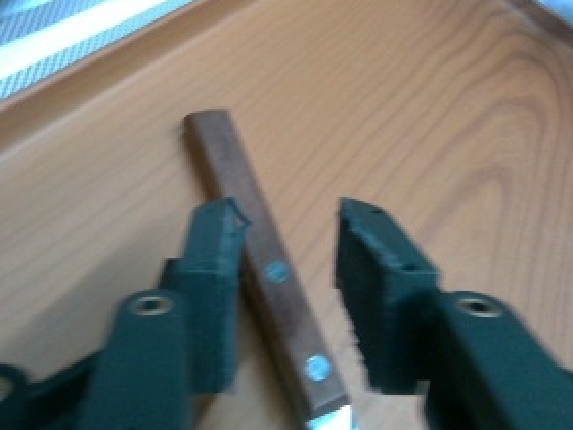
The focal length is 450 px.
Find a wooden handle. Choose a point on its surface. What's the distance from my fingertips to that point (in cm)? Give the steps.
Where the fingertips would meet: pixel (285, 236), depth ≈ 11.4 cm
Wooden handle: pixel (275, 293), depth ≈ 12.6 cm
Forward = object depth - fingertip depth = 12.6 - 11.4 = 1.2 cm
Right of the fingertips ≈ -0.2 cm
Down from the fingertips ≈ 1.7 cm
Distance = √(forward² + right² + down²) = √(1.2² + (-0.2)² + 1.7²) = 2.1 cm
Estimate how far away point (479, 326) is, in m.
0.06
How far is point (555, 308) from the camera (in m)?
0.17
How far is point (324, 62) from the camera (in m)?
0.20
